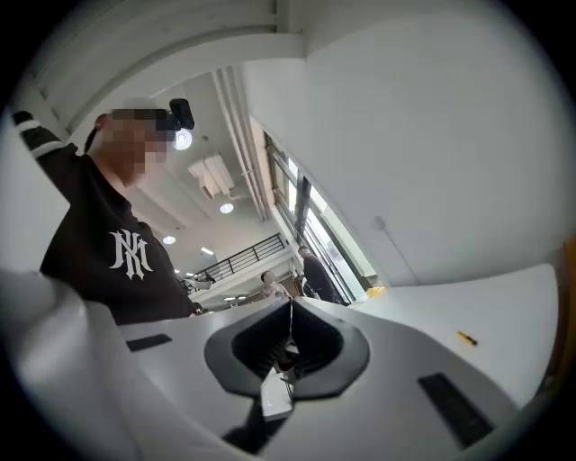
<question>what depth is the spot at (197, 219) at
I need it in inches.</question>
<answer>approximately 200.2 in</answer>
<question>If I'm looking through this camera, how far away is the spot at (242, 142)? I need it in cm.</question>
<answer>approximately 289.5 cm</answer>
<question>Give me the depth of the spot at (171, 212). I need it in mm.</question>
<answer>approximately 3997 mm</answer>
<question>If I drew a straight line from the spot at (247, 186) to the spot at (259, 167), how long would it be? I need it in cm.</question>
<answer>approximately 151.8 cm</answer>
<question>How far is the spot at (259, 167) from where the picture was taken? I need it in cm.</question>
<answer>approximately 358.7 cm</answer>
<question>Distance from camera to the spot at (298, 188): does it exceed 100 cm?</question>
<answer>yes</answer>
